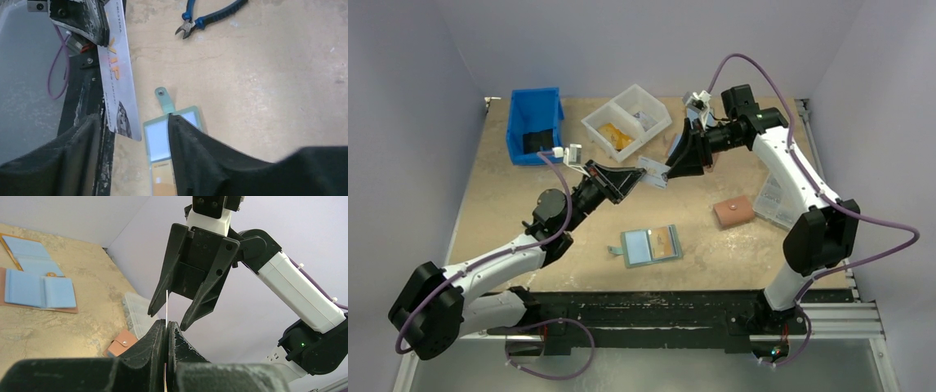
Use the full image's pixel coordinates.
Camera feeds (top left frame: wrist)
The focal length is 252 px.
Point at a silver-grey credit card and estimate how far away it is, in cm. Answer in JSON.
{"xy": [119, 79], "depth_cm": 15.6}
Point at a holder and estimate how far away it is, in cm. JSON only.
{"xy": [160, 143], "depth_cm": 42.0}
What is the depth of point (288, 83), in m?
0.382
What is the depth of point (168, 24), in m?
0.561
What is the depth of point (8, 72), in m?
0.768
